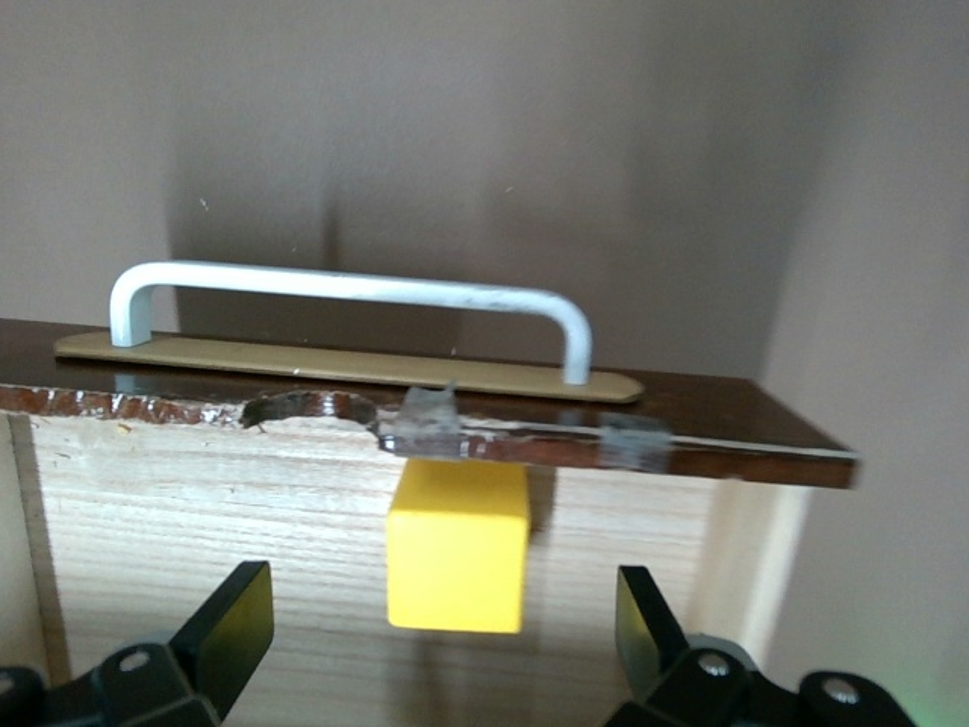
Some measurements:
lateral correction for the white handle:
left
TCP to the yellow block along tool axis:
4.6cm
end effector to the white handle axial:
4.9cm
